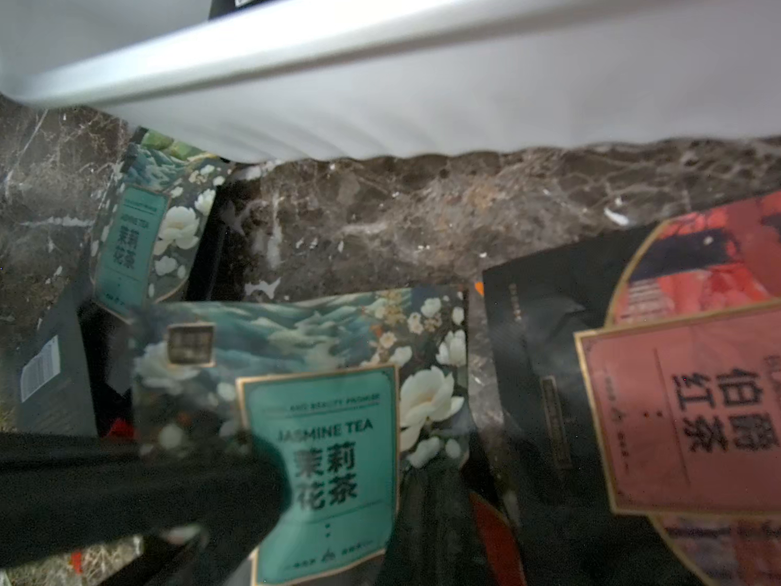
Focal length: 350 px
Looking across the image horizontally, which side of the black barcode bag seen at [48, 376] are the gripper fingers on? right
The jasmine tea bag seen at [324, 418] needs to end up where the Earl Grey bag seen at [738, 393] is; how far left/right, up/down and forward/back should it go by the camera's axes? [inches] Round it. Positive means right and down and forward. (+4, +0, -1)
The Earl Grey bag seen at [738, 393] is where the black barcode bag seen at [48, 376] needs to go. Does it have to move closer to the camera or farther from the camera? closer
